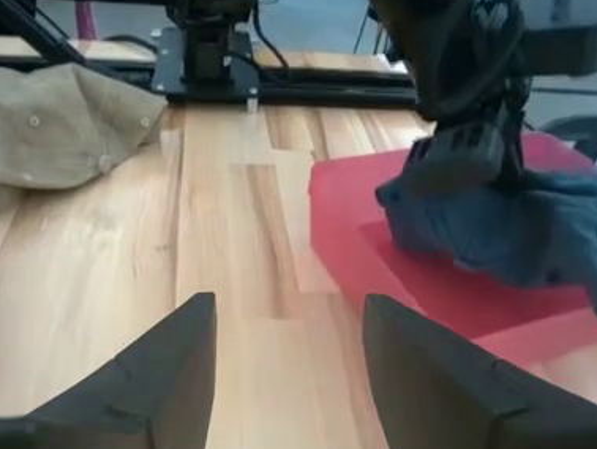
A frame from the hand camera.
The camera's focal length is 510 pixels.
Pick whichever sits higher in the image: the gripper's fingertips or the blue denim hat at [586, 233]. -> In the image, the blue denim hat at [586, 233] appears higher than the gripper's fingertips.
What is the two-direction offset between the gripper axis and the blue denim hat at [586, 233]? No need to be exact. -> It's 0.19 m to the right and 0.05 m down.
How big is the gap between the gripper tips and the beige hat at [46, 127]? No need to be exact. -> Estimated at 0.39 m.
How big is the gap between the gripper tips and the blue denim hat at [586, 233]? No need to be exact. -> Estimated at 0.27 m.
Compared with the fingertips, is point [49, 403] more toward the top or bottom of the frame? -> Point [49, 403] is nearer the bottom of the frame than the fingertips.
